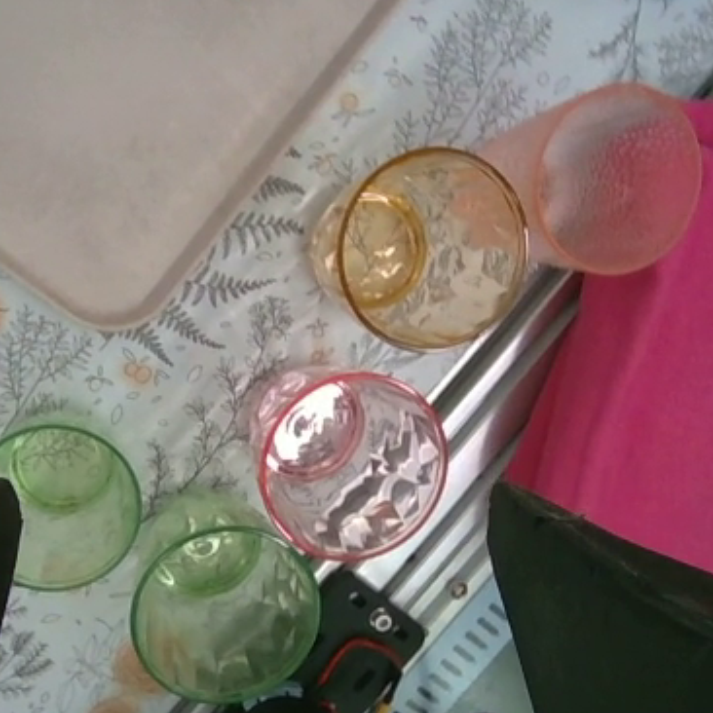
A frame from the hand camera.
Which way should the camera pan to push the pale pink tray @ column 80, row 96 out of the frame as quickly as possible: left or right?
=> Right
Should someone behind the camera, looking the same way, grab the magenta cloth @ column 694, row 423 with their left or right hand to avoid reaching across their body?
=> Right
